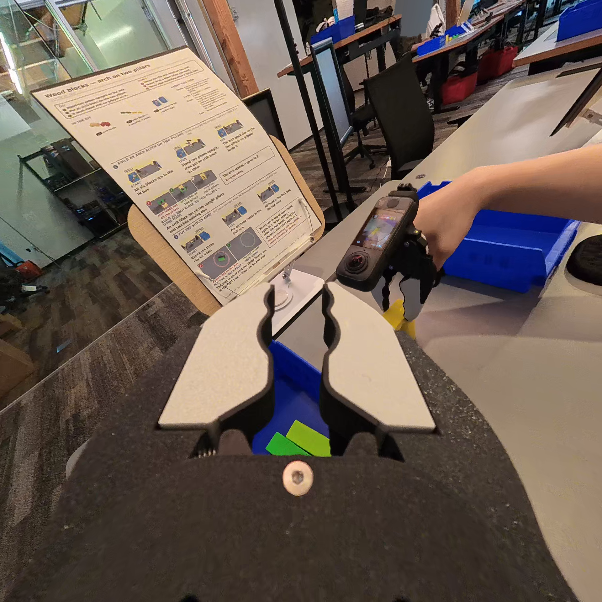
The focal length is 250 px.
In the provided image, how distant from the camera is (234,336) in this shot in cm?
9.0

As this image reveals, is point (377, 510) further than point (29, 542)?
No

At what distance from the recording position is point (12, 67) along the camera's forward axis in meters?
3.291

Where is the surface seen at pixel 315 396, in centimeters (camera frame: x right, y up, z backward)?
(2.5, -16.2, -42.6)

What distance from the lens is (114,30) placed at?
114.21 inches

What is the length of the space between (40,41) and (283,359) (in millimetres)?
4666

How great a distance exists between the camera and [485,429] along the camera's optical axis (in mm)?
63

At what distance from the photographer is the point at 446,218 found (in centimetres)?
29.9

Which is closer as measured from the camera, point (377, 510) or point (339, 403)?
point (377, 510)

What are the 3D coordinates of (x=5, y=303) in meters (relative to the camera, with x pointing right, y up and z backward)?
(-4.630, -0.032, -3.962)

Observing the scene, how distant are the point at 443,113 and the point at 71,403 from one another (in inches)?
209.05

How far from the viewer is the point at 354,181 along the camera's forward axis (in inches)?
115.61

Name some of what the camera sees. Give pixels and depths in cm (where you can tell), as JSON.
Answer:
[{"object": "yellow block", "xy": [395, 316], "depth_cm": 38.1}, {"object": "blue bin", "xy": [293, 368]}, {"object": "instruction sheet", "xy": [182, 169], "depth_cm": 43.0}]

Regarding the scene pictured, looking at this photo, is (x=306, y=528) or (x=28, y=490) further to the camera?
(x=28, y=490)

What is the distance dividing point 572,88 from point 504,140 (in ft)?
1.611

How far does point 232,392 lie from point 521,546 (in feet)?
0.217

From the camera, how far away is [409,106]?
136.0cm

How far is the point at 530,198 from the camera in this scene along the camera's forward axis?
0.277 meters
